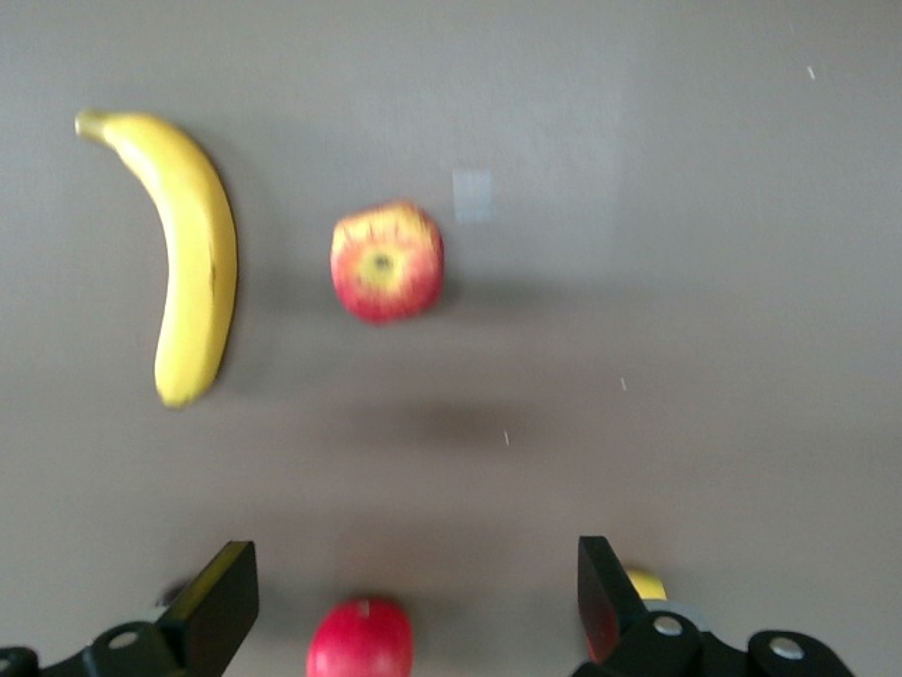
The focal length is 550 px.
1. Seen from the camera, which direction should I sweep my arm to get from the apple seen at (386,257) over to the banana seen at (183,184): left or right?
left
2. Would the horizontal pixel coordinate of the centre be smaller than that of the banana?
no
